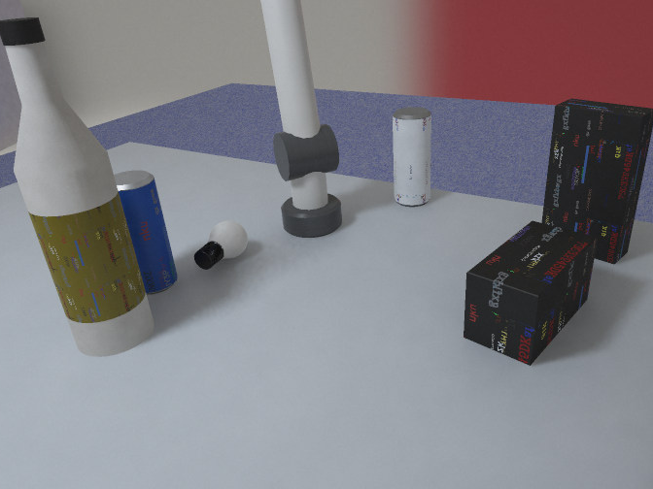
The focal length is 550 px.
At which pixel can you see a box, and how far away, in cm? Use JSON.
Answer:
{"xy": [528, 290], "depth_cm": 45.2}

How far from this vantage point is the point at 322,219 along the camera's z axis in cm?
71.9

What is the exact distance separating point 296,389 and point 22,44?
1.152 feet

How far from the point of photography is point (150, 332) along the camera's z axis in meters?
0.57

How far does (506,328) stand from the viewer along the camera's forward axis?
47.9 cm

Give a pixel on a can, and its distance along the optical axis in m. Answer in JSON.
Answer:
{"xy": [412, 155], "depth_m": 0.755}

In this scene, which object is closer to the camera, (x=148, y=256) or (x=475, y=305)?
(x=475, y=305)

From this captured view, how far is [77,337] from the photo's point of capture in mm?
538

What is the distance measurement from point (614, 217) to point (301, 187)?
37.0cm

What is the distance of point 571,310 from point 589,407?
12.0 cm

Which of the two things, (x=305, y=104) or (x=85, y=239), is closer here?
(x=85, y=239)

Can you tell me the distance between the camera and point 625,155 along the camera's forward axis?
56.1 centimetres

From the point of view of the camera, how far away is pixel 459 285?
601 mm

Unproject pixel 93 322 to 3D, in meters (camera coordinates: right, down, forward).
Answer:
(-0.217, 0.073, 0.522)

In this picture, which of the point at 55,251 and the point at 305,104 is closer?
the point at 55,251

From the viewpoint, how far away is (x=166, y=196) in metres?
0.91

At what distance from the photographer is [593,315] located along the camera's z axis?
534 millimetres

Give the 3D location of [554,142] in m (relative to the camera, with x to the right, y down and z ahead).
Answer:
(0.256, -0.115, 0.613)

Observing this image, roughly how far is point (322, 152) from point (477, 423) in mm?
389
